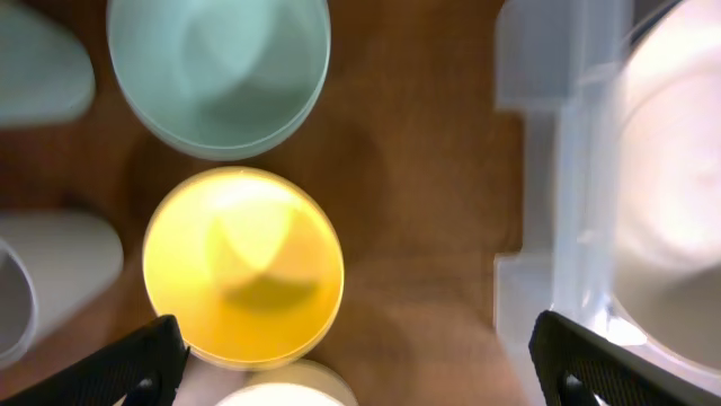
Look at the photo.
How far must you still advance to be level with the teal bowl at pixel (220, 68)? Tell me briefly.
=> 18.2 centimeters in the pointing direction.
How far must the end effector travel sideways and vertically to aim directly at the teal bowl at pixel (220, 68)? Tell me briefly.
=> Move the gripper 9.2 centimeters to the left and 4.7 centimeters up.
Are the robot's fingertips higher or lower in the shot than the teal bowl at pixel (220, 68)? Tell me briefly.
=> The robot's fingertips are lower in the shot.
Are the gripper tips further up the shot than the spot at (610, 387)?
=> Yes.
